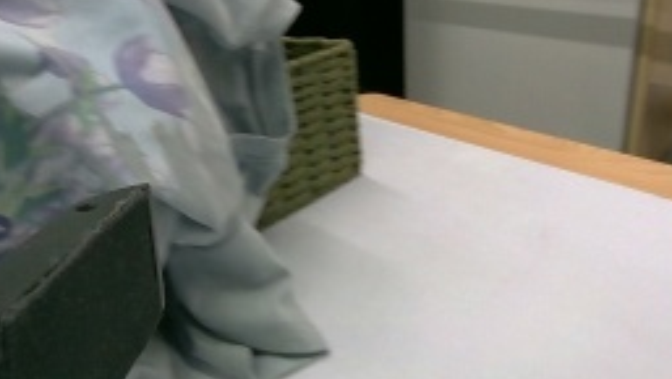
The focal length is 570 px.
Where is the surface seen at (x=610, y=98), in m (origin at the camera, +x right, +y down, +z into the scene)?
(0.739, -0.246, 1.473)

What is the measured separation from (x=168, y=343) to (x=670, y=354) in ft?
0.903

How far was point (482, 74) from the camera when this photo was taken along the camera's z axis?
5.580 ft

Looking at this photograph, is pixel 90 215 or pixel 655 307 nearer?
pixel 90 215

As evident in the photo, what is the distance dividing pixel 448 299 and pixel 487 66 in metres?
1.457

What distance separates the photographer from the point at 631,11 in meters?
1.352

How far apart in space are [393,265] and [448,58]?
4.882 ft

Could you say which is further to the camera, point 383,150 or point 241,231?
point 383,150

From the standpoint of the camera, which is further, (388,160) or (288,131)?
(388,160)

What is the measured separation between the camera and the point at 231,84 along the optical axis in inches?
14.68

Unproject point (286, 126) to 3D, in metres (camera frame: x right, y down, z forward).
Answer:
(-0.033, -0.043, 0.386)

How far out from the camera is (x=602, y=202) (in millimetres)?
420

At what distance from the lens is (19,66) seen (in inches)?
8.35

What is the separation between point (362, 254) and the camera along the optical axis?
40.0 centimetres

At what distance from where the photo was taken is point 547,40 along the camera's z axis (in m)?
1.524

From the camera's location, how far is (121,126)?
8.77 inches

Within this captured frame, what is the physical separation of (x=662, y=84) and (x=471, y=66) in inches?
21.10

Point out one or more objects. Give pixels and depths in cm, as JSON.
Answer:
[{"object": "garment", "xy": [14, 53], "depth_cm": 21.1}, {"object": "basket", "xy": [322, 118], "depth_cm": 45.0}, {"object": "table", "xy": [547, 249], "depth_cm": 37.8}]
